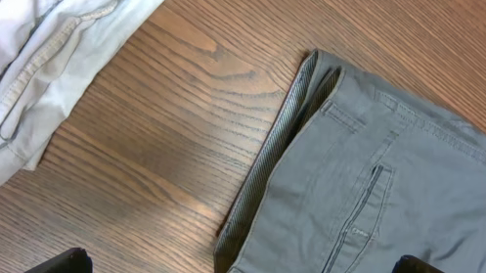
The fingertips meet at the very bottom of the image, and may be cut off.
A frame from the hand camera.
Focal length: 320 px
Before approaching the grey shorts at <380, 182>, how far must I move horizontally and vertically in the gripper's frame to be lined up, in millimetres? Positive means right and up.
(+138, -93)
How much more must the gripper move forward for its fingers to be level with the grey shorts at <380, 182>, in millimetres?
204
